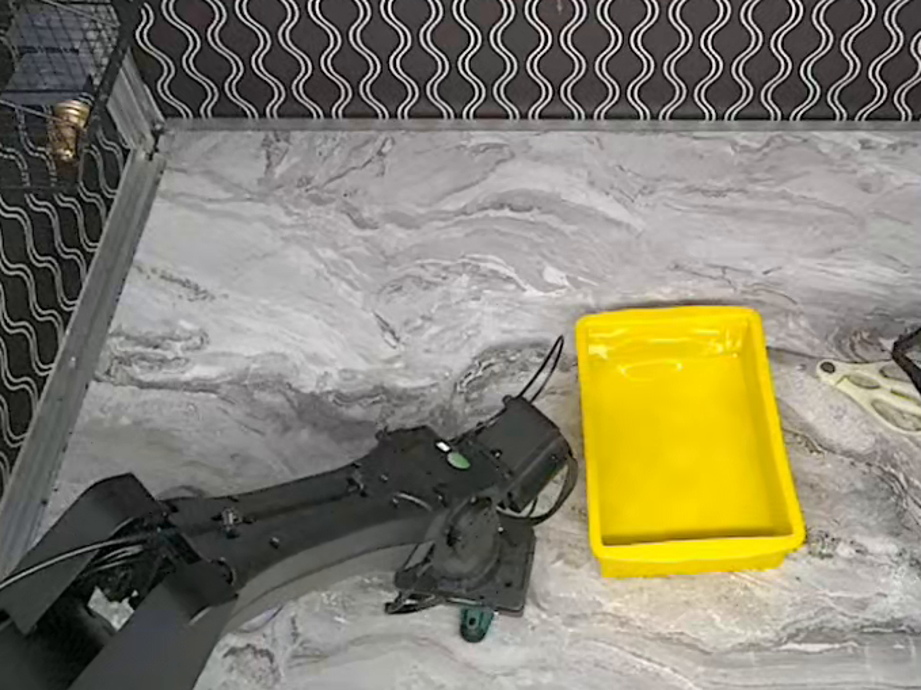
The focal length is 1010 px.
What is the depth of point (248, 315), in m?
1.061
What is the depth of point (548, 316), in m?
1.064
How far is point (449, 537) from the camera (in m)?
0.639
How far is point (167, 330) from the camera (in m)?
1.048
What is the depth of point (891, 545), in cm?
90.7
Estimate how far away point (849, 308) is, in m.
1.070
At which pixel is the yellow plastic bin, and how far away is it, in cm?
(688, 457), 94.0 cm
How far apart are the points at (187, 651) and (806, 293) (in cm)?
77.3
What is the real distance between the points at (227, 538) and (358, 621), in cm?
41.5
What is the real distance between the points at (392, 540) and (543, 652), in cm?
32.3
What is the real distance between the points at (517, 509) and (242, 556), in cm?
27.4
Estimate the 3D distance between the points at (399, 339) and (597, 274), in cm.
22.2
